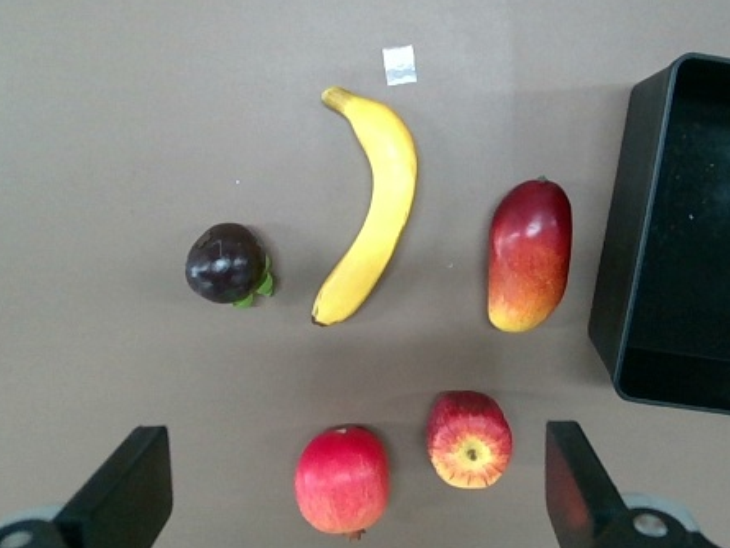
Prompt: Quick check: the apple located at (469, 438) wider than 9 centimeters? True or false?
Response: False

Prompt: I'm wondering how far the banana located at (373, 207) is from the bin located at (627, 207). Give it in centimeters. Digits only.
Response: 19.2

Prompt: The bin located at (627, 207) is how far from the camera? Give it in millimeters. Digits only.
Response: 473

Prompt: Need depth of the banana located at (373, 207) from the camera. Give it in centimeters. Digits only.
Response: 49.9

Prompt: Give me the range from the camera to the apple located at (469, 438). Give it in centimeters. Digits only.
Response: 47.8

